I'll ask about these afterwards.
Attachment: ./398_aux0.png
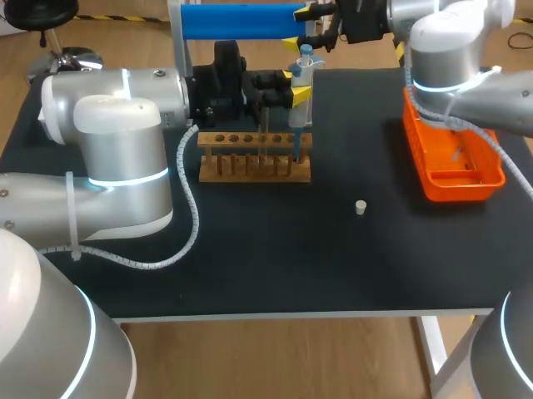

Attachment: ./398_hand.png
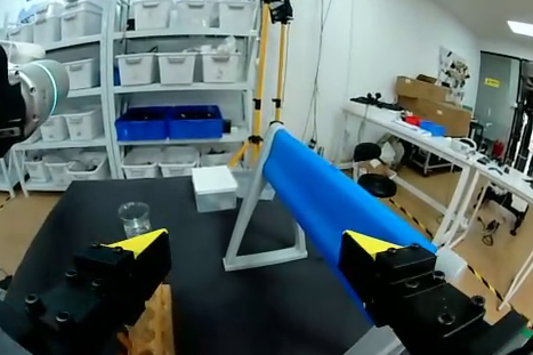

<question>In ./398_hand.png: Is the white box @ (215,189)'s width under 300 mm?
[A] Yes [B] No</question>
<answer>A</answer>
